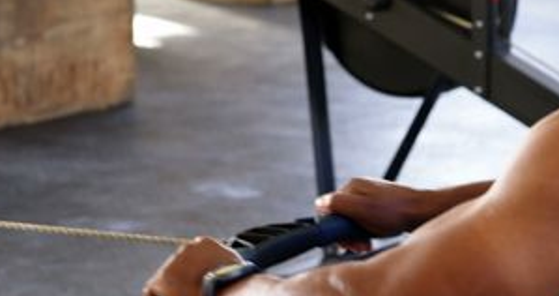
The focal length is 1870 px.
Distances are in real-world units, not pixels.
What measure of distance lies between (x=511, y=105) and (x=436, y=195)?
6.57 feet

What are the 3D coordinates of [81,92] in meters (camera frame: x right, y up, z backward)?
(-0.65, 0.18, -6.17)

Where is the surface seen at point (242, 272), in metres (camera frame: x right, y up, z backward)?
(-0.04, -0.12, -1.85)

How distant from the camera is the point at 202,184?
5.22 meters

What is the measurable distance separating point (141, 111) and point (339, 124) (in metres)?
0.68

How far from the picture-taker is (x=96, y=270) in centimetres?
442

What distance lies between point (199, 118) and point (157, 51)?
121cm

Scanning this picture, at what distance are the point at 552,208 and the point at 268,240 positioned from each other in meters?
0.49

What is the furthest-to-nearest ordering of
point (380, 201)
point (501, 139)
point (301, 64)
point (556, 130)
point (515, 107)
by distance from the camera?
point (301, 64) > point (501, 139) > point (515, 107) > point (380, 201) > point (556, 130)

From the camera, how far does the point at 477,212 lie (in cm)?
165

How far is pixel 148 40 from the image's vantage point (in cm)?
752

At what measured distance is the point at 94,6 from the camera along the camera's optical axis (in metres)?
6.18

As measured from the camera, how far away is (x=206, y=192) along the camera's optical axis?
5143 mm

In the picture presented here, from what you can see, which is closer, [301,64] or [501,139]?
[501,139]

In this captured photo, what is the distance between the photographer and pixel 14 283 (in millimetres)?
4292

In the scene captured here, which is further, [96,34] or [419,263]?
[96,34]

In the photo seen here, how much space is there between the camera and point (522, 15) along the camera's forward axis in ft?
26.7

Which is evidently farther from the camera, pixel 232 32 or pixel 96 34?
pixel 232 32

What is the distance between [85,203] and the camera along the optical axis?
500 centimetres

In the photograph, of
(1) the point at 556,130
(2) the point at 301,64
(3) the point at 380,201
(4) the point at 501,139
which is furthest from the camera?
(2) the point at 301,64

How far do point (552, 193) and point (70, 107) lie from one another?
4.62 m

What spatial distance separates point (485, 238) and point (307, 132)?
429 centimetres

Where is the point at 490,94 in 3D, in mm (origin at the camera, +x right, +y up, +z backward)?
(476, 120, -4207)
